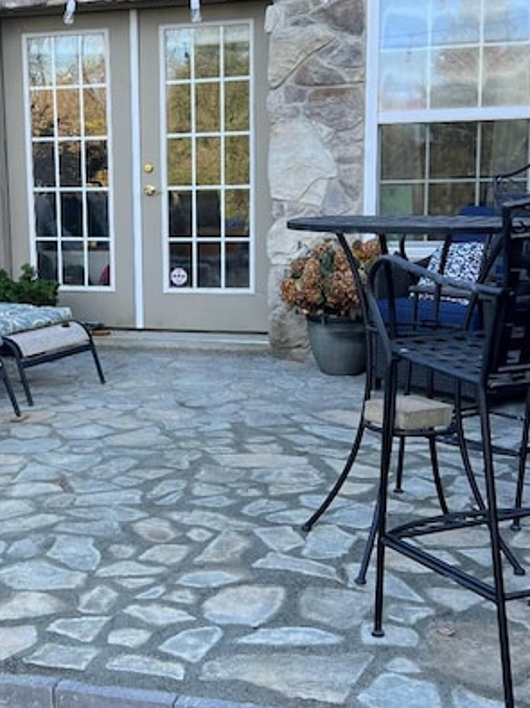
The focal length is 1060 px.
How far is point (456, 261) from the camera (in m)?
4.957
